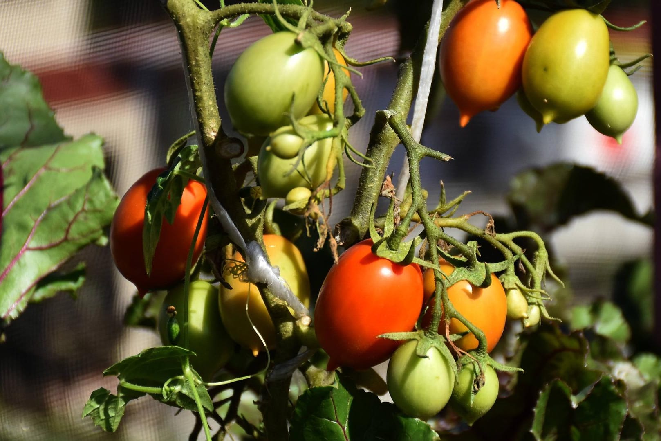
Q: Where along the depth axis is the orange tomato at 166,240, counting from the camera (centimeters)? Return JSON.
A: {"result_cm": 46.0}
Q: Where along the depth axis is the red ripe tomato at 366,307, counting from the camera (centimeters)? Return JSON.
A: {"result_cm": 41.8}
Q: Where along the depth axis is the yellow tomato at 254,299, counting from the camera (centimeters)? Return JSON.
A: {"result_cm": 47.2}
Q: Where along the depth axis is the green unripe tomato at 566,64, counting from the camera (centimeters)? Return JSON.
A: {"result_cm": 45.4}
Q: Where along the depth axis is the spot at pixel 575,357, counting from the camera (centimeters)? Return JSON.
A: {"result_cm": 59.0}
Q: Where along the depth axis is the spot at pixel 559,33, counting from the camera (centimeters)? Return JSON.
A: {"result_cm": 45.9}
